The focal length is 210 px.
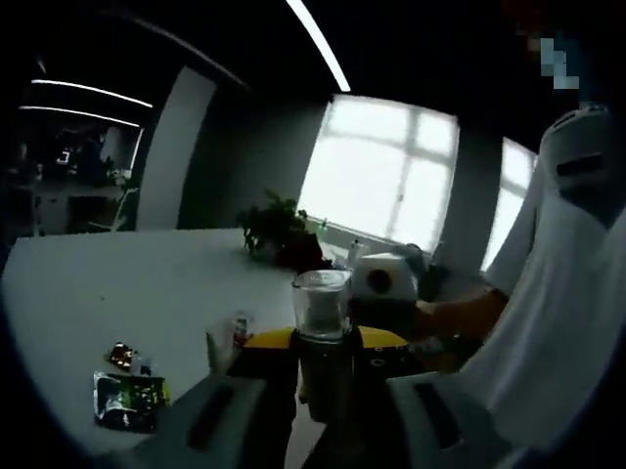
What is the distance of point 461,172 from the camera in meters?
1.926

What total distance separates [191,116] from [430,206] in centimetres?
338.0

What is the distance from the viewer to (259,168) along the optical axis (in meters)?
2.740

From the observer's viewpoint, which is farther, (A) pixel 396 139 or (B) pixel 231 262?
(A) pixel 396 139

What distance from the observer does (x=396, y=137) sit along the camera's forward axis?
2.203 meters

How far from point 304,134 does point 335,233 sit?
137.6cm

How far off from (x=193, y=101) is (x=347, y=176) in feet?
8.041

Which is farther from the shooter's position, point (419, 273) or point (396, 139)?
point (396, 139)

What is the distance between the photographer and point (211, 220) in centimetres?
286.6

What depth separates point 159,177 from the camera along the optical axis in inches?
83.76

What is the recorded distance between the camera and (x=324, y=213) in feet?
8.416

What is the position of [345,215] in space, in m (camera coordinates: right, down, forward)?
(0.345, -0.231, 2.485)

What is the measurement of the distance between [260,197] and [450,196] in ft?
7.988

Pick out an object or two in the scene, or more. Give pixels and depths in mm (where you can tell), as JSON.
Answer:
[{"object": "potted plant", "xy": [278, 227], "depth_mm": 1003}, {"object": "green sachet", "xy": [130, 399]}, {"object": "bright window", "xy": [382, 171]}]

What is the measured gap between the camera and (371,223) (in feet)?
7.848

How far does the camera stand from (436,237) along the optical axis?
2.108 meters

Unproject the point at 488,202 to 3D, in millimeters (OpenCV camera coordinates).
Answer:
(2030, -377, 1812)

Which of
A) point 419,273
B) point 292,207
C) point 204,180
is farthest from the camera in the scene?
point 204,180
